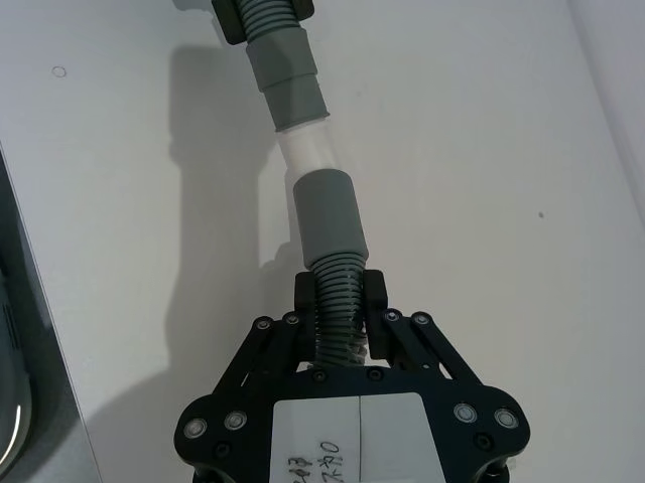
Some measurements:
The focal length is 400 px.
is the spot at pixel 196,274 nearer to camera compared to the plain smooth grey cuff at pixel 328,211
Answer yes or no.
no
Tell me how far it is between the plain smooth grey cuff at pixel 328,211 and the spot at pixel 360,300. Give it in inches. Leave out the unit.
1.5
Between the spot at pixel 549,442 and the spot at pixel 329,452, how far is it, in inches? Leave out the unit.
11.3
Depth to the spot at pixel 549,442, please. Give it in inches. Leave out the unit.
11.8
does the spot at pixel 228,272 sit further than 20 in away from the lens
Answer yes or no.
no
camera to the spot at pixel 280,457 distance pls
Give it in inches. Leave out the unit.
3.6
Can you tell how far the spot at pixel 360,300 is from the camera, in inches? Leave out the unit.
6.3
What distance is the spot at pixel 329,452 from the camera at, in inches? Leave out the unit.
3.7
